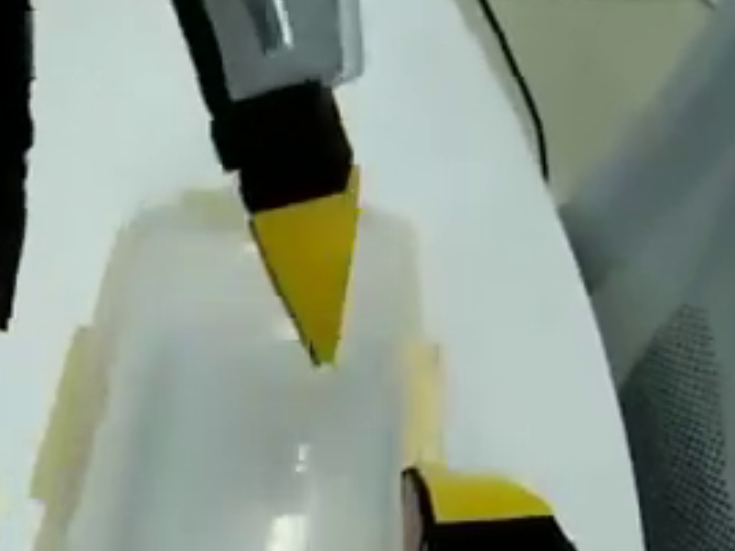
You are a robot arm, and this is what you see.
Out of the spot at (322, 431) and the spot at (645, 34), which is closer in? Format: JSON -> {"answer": "spot at (322, 431)"}
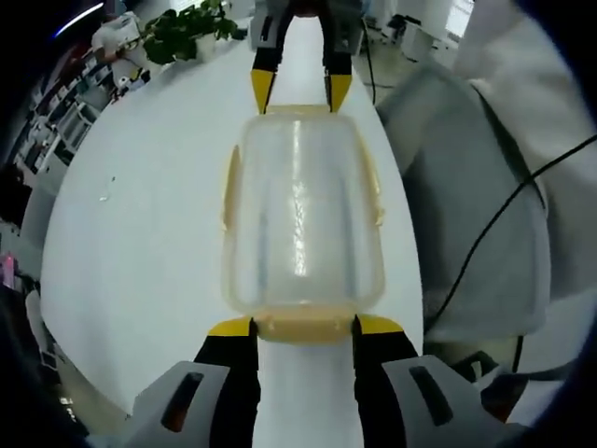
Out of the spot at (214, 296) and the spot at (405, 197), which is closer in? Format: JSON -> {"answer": "spot at (214, 296)"}
